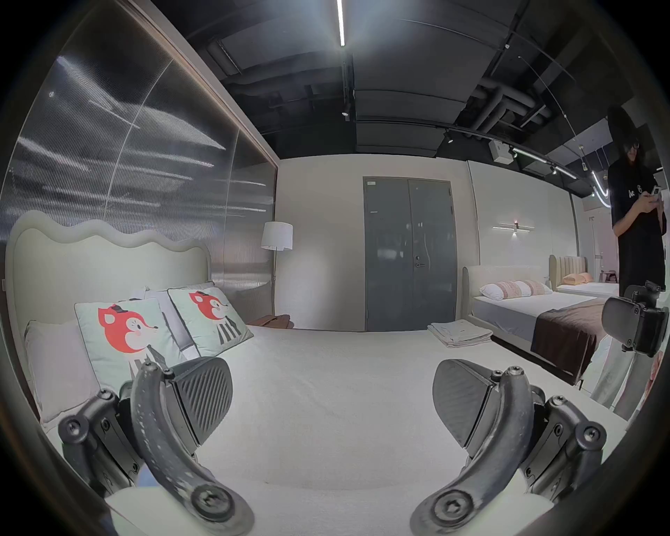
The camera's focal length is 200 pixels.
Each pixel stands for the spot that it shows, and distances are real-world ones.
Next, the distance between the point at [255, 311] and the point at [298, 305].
0.75 m.
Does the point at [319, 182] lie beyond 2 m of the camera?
Yep.
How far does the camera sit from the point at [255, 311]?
2.30 m.
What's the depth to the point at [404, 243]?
2.78 m.
